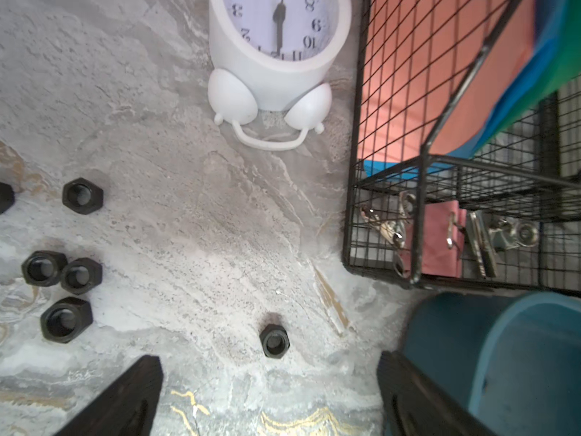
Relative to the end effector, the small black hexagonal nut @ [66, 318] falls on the left.
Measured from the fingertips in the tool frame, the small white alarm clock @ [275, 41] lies 0.3 cm to the right, 11.3 cm up and 11.9 cm forward.
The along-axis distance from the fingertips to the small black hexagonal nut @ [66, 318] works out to 4.3 cm.
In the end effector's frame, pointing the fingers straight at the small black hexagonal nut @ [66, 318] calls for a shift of 12.0 cm to the left and 2.4 cm down.
